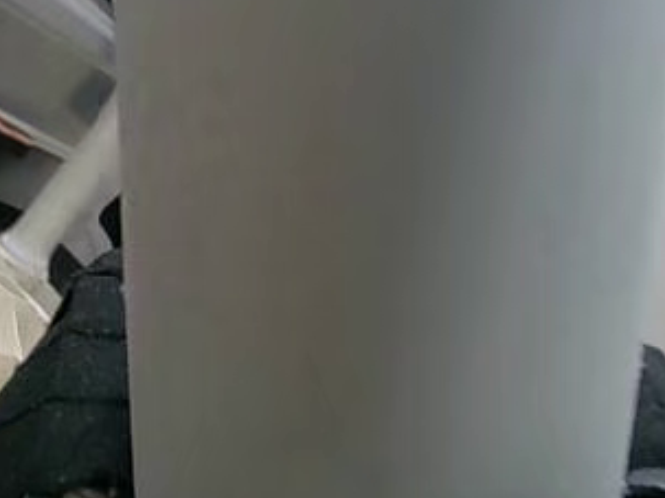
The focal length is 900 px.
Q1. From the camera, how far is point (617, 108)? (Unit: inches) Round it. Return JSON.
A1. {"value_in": 2}

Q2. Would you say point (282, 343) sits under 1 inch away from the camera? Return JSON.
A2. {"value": false}

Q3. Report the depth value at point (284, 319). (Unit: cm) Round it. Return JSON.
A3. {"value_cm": 6}

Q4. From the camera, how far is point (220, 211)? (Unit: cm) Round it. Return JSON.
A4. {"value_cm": 6}

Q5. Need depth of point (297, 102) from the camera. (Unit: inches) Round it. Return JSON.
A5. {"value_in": 2}

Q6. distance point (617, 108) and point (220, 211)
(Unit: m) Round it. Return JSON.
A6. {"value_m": 0.03}

